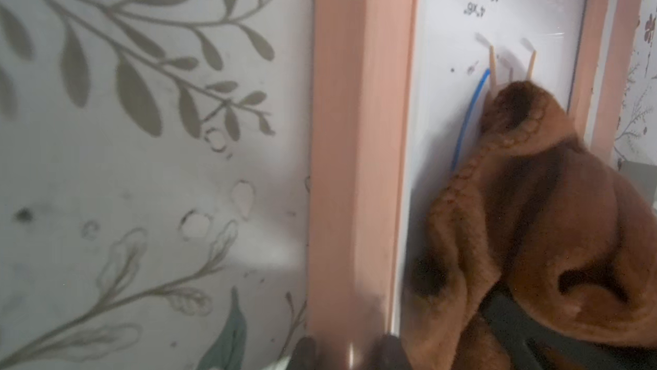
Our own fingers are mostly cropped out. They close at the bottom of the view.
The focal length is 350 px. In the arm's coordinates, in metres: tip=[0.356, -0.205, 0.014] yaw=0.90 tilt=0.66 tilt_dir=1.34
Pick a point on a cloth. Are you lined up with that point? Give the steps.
Cloth: at (557, 224)
Where the gripper would land if it went straight down: (334, 329)
Offset right in the picture: about 0.061 m
Offset up in the picture: about 0.027 m
Picture right, in the arm's axes = (cos(yaw), sin(yaw)) = (cos(0.90), sin(0.90)) = (0.622, 0.783)
Picture up, in the arm's axes = (-sin(yaw), cos(yaw)) = (-0.783, 0.622)
Move = offset right * picture right + offset up * picture up = 0.061 * (0.622, 0.783) + 0.027 * (-0.783, 0.622) = (0.017, 0.065) m
Goal = tip + move = (0.356, -0.205) + (0.017, 0.065) = (0.373, -0.140) m
Distance to move = sqrt(0.017^2 + 0.065^2) = 0.067 m
Lined up (within 0.02 m)? 0.067 >= 0.02, so no
